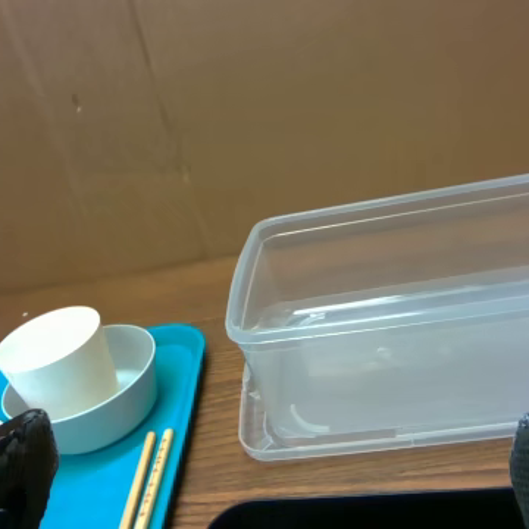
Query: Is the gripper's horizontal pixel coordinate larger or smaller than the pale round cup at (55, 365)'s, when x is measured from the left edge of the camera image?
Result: Larger.
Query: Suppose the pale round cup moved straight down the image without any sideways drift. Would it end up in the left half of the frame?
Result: Yes.
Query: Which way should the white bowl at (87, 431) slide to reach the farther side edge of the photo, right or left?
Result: Right.
